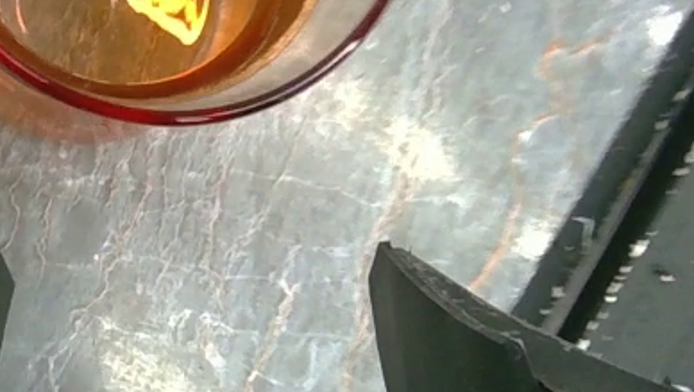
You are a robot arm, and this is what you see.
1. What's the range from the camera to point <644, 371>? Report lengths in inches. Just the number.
12.4
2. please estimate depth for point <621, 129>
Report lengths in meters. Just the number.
0.299
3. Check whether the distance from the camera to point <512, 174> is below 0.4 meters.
Yep.
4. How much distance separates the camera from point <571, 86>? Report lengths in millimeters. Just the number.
286
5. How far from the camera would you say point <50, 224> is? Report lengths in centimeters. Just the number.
21.6
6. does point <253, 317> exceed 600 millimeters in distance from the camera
Nope.
